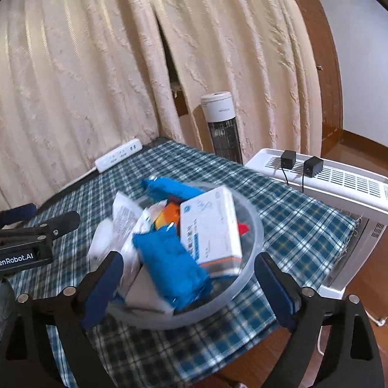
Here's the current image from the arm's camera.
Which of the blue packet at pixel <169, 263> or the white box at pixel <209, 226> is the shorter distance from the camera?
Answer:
The blue packet
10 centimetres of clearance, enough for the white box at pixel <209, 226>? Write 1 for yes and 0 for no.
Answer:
1
